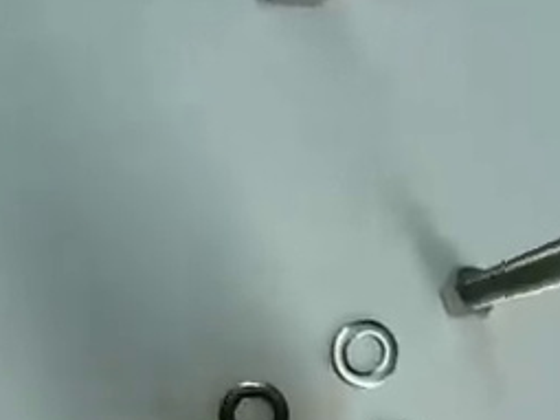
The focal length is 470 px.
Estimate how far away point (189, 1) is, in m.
0.149
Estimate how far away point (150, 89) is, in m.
0.143
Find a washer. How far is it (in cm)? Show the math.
Position in the image: (359, 330)
Edges: (364, 319), (364, 388)
Apparent size = 388 - 319 = 69 px
Actual size ≈ 1.9 cm
Distance from the camera = focal length * actual size / apparent size = 470 * 1.9 / 69 = 12.9 cm
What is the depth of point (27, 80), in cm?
14.4
